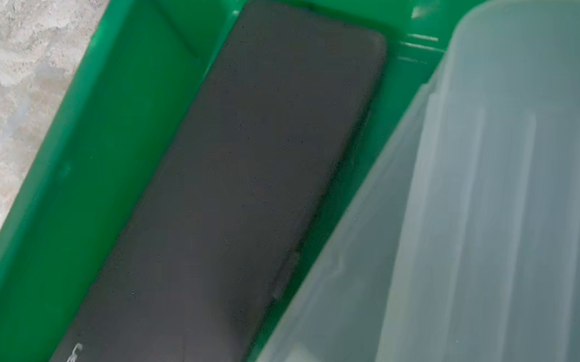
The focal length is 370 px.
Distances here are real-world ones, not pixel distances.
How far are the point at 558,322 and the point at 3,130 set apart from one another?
266mm

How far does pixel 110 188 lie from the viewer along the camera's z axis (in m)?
0.149

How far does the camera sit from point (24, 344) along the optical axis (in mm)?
127

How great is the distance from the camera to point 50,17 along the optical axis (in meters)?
0.210

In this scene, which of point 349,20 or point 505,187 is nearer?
point 505,187

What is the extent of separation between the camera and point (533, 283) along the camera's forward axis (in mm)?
119

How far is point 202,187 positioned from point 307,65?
0.213ft

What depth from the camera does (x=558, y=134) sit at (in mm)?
125

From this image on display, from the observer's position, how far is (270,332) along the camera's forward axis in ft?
0.459

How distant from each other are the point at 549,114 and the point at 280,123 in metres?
0.088

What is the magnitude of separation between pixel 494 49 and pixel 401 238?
0.210 feet

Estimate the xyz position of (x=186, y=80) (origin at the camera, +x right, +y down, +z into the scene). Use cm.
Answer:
(-5.1, -4.6, 17.7)

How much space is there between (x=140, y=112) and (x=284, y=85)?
0.064 m

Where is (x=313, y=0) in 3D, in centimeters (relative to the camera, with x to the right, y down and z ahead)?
(0.9, -7.6, 17.0)

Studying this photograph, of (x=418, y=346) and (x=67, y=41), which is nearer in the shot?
(x=418, y=346)

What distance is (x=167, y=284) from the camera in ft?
0.466

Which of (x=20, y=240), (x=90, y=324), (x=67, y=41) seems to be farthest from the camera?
(x=67, y=41)

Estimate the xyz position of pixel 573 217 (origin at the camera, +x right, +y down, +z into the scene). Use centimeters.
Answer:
(8.1, 1.0, 12.0)

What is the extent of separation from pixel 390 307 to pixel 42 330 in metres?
0.132

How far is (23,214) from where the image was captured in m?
0.118

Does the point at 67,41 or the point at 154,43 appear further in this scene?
the point at 67,41

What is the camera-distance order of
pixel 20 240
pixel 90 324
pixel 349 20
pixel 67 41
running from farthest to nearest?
pixel 67 41 > pixel 349 20 > pixel 90 324 > pixel 20 240

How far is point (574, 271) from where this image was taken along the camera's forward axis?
0.118 metres
